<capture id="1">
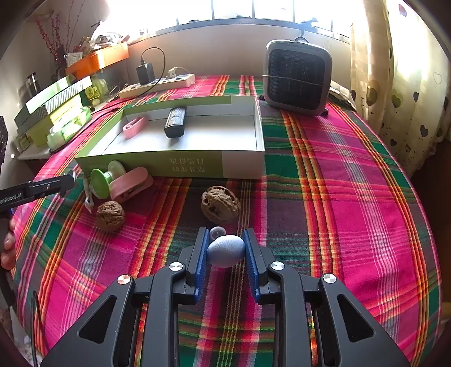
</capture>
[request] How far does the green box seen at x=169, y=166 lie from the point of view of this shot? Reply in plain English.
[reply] Looks like 16.5 centimeters.
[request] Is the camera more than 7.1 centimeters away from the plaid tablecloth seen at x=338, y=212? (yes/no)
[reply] Yes.
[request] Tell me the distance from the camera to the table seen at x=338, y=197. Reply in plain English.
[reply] It's 14.9 centimeters away.
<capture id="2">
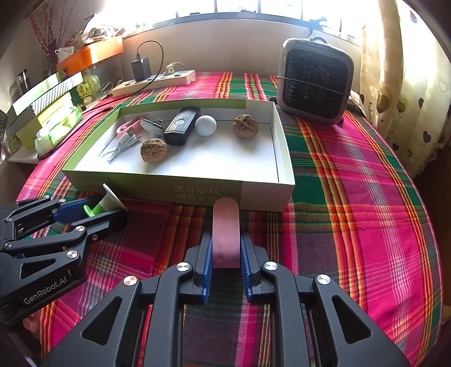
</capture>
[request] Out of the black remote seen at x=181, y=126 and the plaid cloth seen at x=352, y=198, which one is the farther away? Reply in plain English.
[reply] The more distant is the black remote.
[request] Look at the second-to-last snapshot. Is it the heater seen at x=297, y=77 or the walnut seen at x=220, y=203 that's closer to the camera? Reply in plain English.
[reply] Should be the walnut.
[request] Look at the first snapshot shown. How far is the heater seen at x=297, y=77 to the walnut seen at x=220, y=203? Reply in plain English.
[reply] It comes to 24.0 centimeters.
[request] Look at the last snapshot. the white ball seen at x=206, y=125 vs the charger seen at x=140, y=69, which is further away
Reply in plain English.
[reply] The charger sits farther back.
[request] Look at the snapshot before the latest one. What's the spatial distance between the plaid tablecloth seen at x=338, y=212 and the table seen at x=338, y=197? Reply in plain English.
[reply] Estimated: 1.8 centimeters.
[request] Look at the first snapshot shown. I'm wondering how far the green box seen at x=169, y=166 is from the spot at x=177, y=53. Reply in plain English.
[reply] Somewhere around 59.2 centimeters.
